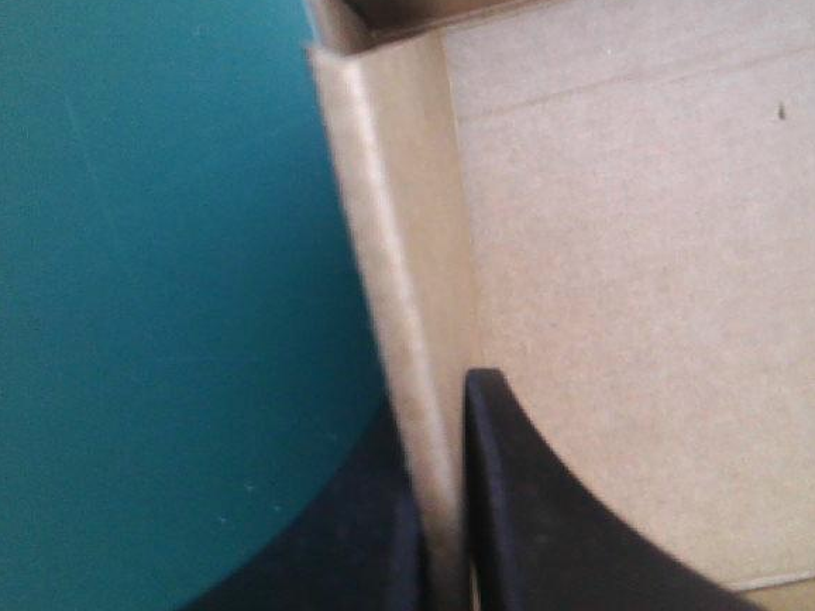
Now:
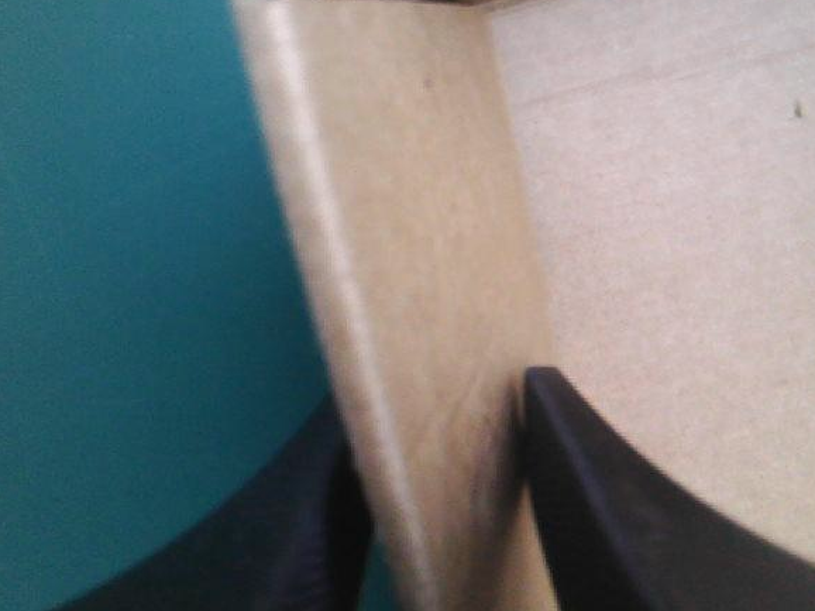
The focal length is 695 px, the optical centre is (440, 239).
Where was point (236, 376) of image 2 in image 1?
[276, 335]
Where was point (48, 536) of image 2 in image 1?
[99, 482]
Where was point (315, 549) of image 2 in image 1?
on the gripper
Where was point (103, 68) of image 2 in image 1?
[171, 59]
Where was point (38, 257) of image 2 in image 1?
[105, 225]
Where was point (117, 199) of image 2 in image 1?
[178, 174]
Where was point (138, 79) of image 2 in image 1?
[201, 69]
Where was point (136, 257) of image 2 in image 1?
[191, 226]
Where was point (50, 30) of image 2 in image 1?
[126, 25]
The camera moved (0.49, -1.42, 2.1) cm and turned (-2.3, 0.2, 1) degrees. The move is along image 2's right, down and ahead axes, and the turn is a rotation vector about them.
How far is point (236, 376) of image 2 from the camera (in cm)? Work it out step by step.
In image 1: (276, 335)
Lens distortion: small
Without the rotation = (276, 335) rotated by (2.3, -0.2, -1) degrees = (276, 310)
Parallax in y = 310 - 376 = -66 px
Pixels from centre = 310 - 239 = 71 px
Depth = (focal length × move down - pixels from centre × move ahead) / parallax = (695 × (-1.42) - 71 × 2.1) / (-66) = (-986.9 - 149.1) / (-66) = -1136 / (-66) = 17.2 cm
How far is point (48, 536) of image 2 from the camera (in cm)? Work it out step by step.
In image 1: (99, 482)
Lens distortion: small
Without the rotation = (99, 482) rotated by (2.3, -0.2, -1) degrees = (105, 457)
Parallax in y = 457 - 536 = -79 px
Pixels from centre = 457 - 239 = 218 px
Depth = (focal length × move down - pixels from centre × move ahead) / parallax = (695 × (-1.42) - 218 × 2.1) / (-79) = (-986.9 - 457.8) / (-79) = -1444.7 / (-79) = 18.3 cm
